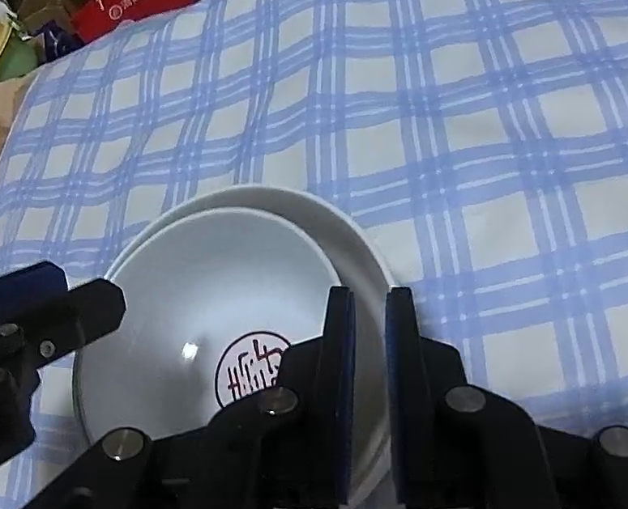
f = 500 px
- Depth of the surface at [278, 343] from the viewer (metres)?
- About 0.20 metres from the camera.
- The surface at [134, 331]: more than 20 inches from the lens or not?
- No.
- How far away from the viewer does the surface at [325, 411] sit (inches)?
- Estimated at 3 inches.
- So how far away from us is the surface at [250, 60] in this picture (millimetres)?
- Around 326 millimetres.
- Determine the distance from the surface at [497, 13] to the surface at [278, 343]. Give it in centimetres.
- Around 23 centimetres.
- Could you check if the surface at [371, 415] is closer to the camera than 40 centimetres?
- Yes.
